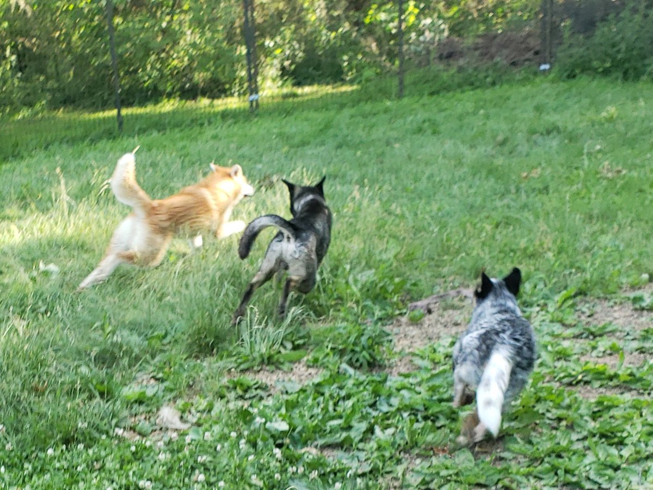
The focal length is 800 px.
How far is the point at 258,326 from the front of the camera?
4.98m

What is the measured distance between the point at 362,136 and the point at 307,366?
713 centimetres

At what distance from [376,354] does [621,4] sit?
12.7 meters

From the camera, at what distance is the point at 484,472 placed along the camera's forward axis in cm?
348

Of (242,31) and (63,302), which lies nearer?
(63,302)

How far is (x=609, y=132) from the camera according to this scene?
1045cm

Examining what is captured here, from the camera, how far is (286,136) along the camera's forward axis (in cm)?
1169

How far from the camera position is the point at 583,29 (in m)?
15.0

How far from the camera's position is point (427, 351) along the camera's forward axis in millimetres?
4828

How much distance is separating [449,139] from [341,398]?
728 cm

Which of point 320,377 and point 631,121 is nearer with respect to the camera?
point 320,377

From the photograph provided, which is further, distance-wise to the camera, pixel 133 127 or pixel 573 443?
pixel 133 127

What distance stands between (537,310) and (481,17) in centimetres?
1258

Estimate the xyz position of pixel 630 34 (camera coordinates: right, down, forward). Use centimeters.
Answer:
(534, -369, 1408)

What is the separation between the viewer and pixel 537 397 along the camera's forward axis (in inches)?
162

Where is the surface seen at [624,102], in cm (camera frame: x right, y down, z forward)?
(450, -216, 1212)

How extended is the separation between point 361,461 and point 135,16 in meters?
14.7

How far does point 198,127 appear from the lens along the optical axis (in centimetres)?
1316

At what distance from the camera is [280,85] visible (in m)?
16.9

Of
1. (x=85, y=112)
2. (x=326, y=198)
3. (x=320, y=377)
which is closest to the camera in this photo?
(x=320, y=377)

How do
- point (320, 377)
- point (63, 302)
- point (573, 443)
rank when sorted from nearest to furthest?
point (573, 443), point (320, 377), point (63, 302)

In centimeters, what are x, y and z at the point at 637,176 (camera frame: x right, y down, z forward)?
(331, -73, 852)

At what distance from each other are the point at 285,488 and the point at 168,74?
14.3 m
